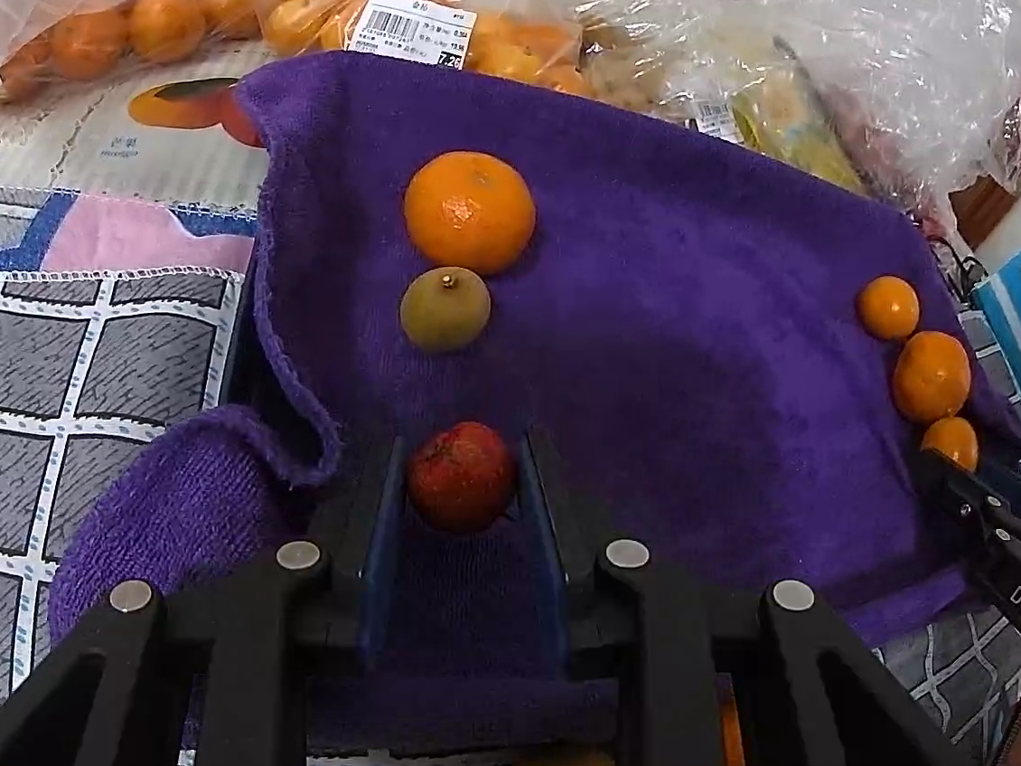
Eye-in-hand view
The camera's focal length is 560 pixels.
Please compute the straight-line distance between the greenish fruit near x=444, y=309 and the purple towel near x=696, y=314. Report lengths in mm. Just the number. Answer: 107
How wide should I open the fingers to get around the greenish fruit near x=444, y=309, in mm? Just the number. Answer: 25
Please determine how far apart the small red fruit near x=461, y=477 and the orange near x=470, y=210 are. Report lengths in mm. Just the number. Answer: 85
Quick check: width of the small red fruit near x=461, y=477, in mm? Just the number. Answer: 22
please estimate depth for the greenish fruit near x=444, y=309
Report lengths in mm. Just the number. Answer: 145
